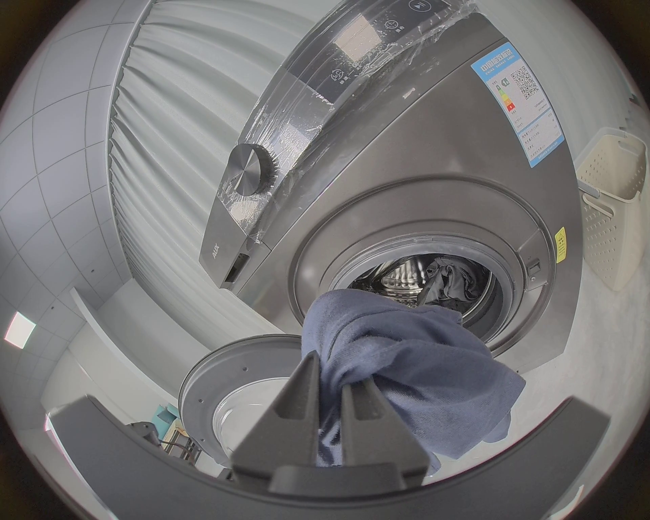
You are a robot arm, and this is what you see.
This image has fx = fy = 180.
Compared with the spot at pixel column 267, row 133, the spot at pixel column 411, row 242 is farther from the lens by four centimetres.
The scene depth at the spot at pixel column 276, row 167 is seventeen centimetres.
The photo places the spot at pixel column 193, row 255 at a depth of one hundred twenty-one centimetres.
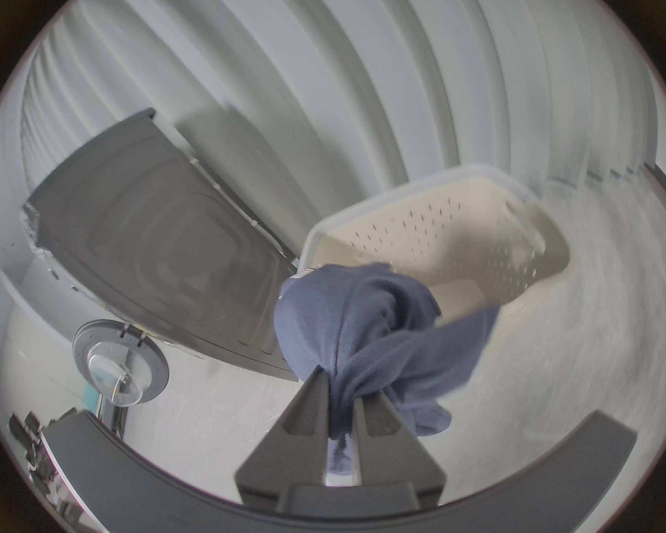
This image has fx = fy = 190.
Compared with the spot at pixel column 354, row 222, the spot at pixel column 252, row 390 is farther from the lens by twenty-six centimetres.
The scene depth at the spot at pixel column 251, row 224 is fifty-four centimetres.
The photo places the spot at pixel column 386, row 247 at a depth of forty-one centimetres.
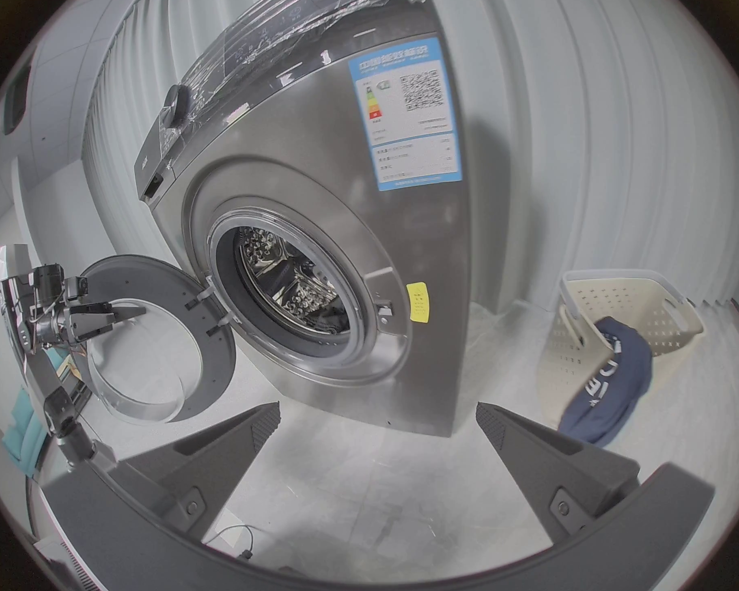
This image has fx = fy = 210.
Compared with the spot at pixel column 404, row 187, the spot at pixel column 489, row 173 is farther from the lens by thirty-seven centimetres.
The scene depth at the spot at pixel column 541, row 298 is seventy centimetres.
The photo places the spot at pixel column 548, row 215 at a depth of fifty-four centimetres.
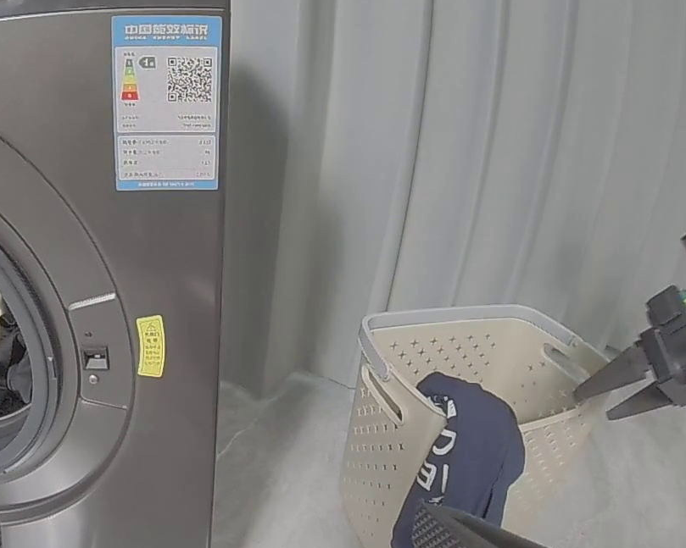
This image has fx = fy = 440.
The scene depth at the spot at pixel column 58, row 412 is thirty-one centimetres.
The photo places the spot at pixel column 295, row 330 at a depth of one hundred one centimetres.
